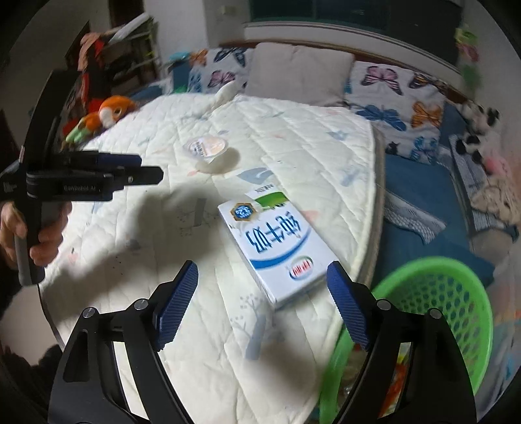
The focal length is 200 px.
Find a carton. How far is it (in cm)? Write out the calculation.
Pixel: (276, 250)
Opposite edges: (245, 260), (306, 219)
Size in pixels = √((306 - 245)² + (260 - 219)²) = 73 px
Physical size ≈ 6.3 cm
Distance = focal length · physical size / size in pixels = 200 · 6.3 / 73 = 17.3 cm
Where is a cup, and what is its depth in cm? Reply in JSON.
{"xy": [208, 150], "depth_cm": 28.6}
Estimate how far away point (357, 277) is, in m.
0.18
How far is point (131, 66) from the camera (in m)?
1.15
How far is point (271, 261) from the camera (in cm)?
15.4
